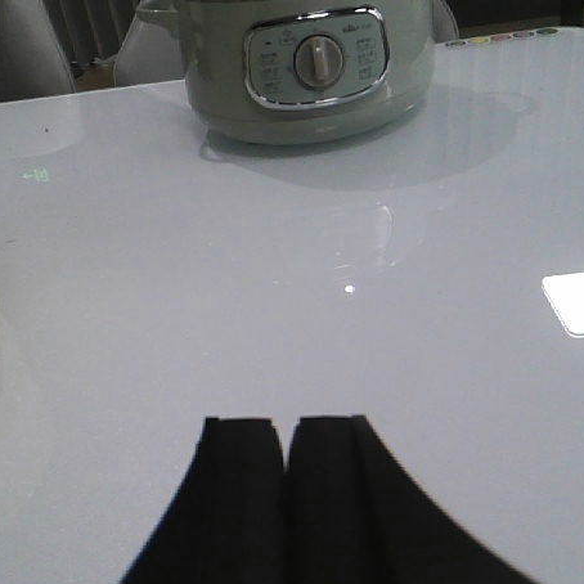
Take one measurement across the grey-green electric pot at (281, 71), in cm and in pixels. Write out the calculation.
Actual size: about 22.8 cm
Edges: (185, 72), (431, 72)
Apparent size = 431 - 185 = 246 px
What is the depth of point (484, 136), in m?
0.57
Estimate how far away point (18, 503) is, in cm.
30.0
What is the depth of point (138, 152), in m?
0.65
